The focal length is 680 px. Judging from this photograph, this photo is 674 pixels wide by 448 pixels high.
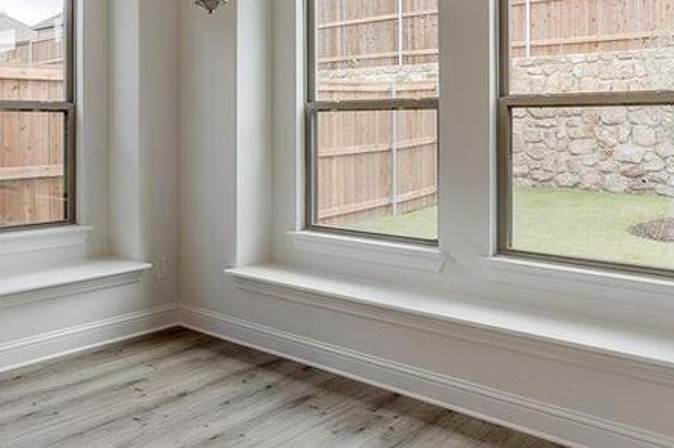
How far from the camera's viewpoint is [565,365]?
10.2 feet

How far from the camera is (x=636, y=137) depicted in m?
3.20

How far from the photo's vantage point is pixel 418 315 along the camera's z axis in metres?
3.39

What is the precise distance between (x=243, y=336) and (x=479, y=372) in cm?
142

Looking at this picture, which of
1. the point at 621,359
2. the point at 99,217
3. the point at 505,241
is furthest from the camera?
the point at 99,217

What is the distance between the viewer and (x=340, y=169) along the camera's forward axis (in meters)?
4.09

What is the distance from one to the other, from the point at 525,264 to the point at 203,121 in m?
2.00

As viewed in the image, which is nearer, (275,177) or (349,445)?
(349,445)

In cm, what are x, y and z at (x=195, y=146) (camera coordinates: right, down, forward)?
(-90, -49, 423)

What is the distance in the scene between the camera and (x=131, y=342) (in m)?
4.04

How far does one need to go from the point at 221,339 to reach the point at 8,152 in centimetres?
170

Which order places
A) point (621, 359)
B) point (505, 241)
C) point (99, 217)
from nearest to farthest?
1. point (621, 359)
2. point (505, 241)
3. point (99, 217)

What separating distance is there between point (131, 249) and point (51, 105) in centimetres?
103

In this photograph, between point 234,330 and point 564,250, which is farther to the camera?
point 234,330

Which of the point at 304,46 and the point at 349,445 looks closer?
the point at 349,445

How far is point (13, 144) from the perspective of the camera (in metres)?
3.71

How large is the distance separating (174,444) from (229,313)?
139 centimetres

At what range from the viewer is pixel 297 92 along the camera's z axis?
409 centimetres

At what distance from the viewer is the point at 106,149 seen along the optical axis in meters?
4.19

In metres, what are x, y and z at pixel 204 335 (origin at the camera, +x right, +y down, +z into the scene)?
(-0.84, 0.69, 4.29)

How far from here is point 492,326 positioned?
3.19 m

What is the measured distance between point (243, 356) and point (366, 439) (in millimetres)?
1105

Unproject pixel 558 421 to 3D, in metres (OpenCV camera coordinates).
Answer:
(0.86, 0.78, 3.15)
